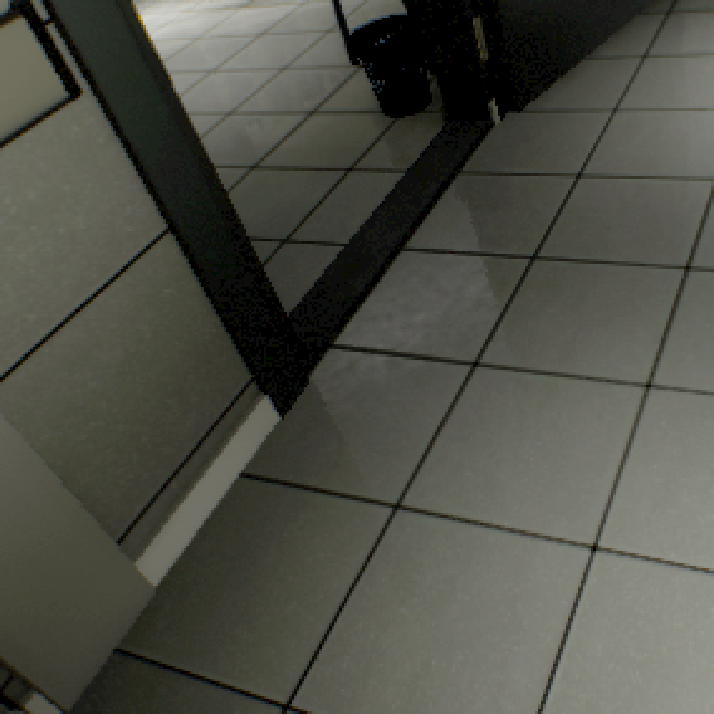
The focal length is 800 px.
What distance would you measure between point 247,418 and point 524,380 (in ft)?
2.45

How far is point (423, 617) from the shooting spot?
1738mm

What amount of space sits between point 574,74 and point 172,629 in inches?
109

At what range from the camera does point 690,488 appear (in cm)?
172

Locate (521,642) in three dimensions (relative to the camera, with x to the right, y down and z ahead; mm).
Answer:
(341, 576, 1613)

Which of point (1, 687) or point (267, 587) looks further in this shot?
point (267, 587)

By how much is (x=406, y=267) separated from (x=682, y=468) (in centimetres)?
125

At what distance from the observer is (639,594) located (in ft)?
5.22

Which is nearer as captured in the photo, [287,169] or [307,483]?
[307,483]

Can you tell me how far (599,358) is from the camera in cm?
212

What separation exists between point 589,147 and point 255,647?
212 centimetres

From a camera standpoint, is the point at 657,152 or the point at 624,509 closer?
the point at 624,509

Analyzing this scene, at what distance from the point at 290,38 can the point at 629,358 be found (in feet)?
11.6

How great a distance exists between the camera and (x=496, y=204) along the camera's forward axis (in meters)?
2.85

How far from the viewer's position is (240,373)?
224cm

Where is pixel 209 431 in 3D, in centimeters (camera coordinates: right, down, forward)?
(-35, 18, 217)

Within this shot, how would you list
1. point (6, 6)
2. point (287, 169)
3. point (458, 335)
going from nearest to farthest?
point (6, 6) → point (458, 335) → point (287, 169)

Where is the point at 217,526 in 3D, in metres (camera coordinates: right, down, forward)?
(-0.32, 0.42, 2.14)

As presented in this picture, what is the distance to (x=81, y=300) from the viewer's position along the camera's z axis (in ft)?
5.96

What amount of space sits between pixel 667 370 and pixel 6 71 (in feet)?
5.19

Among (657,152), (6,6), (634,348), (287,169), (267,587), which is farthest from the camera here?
(287,169)

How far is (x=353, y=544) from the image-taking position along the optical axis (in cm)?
195

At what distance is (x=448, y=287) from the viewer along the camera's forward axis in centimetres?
257
